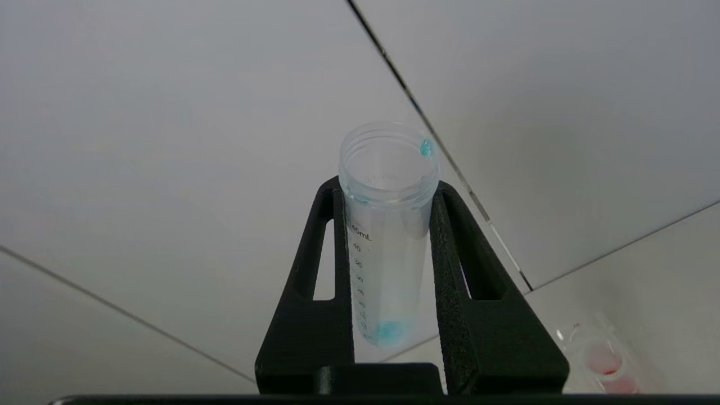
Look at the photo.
Input: Distance between the spot at pixel (459, 62) and the spot at pixel (111, 344) please
[A] 54.5 cm [B] 90.8 cm [C] 19.6 cm [D] 32.7 cm
Output: [A]
Input: Range to the spot at pixel (111, 344)?
[A] 48.0 cm [B] 69.2 cm
Output: [A]
Input: Which of the spot at pixel (250, 244) or the spot at pixel (459, 62) is the shorter distance from the camera?
[A] the spot at pixel (459, 62) [B] the spot at pixel (250, 244)
Output: [A]
Input: From where the camera stands, is the spot at pixel (483, 104) or the spot at pixel (590, 350) closer?
[A] the spot at pixel (590, 350) [B] the spot at pixel (483, 104)
Output: [B]
Input: Is the spot at pixel (33, 242) set back farther from the camera than the spot at pixel (367, 58)?
[A] Yes [B] No
Output: [A]
Input: What's the straight distance from the spot at pixel (590, 350) over to the spot at pixel (250, 244)?
[A] 16.6 cm [B] 10.8 cm [C] 25.5 cm [D] 39.3 cm
Output: [D]
